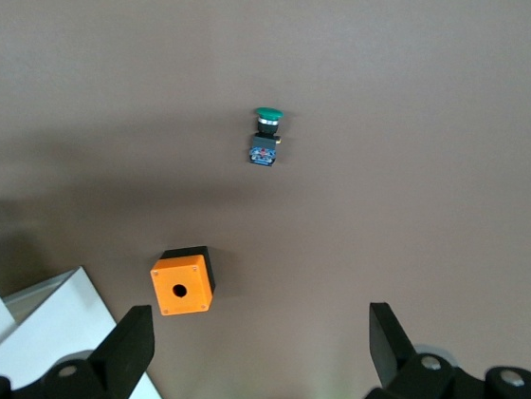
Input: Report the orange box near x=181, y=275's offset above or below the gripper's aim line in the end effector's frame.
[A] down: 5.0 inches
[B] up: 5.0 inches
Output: A
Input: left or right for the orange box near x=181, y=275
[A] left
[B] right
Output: A
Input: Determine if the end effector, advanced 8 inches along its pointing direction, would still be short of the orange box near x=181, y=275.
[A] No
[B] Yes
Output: B
